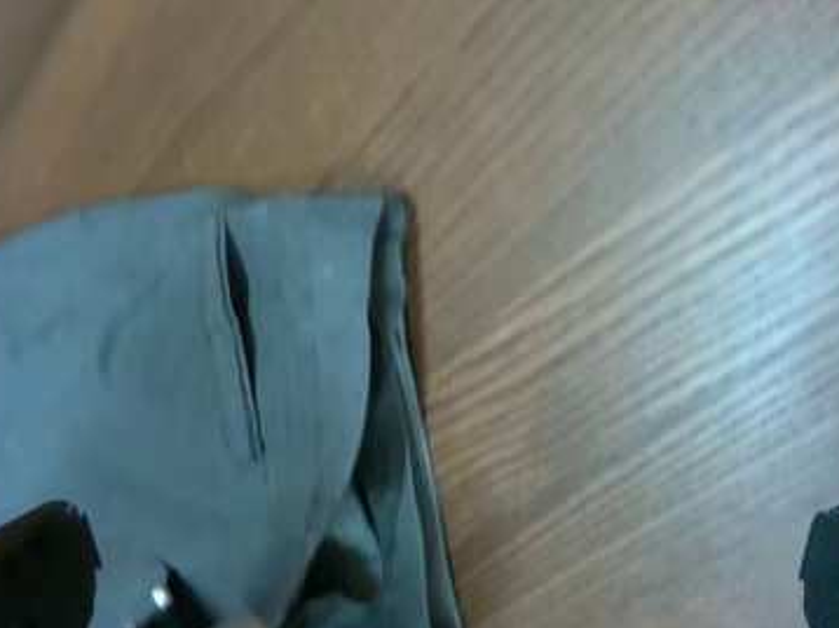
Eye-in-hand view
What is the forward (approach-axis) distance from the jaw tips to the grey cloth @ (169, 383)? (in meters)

Still 0.31 meters.

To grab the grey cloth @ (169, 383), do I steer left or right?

Pretty sure it's left.

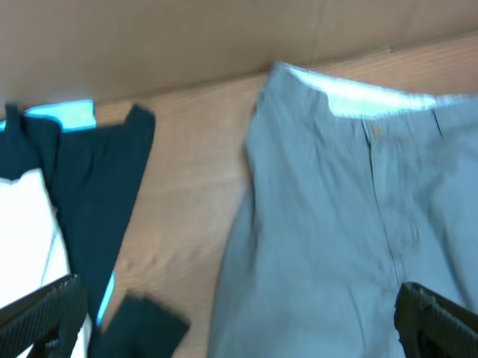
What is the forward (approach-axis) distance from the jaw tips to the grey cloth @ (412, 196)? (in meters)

Still 0.33 meters.

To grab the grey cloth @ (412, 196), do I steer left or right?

Pretty sure it's right.

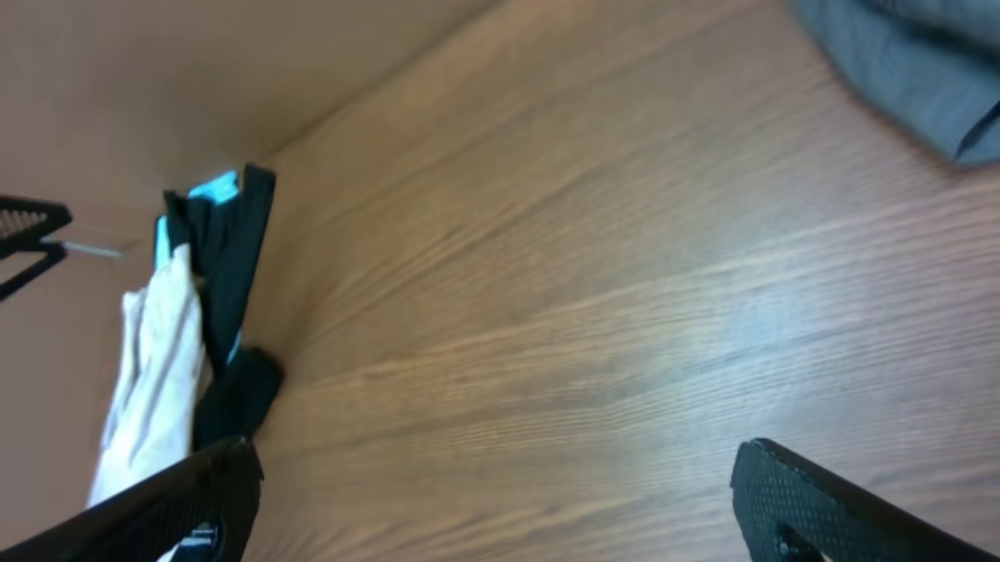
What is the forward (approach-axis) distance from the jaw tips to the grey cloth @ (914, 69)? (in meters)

Still 0.28 meters.

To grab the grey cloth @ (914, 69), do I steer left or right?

Pretty sure it's right.

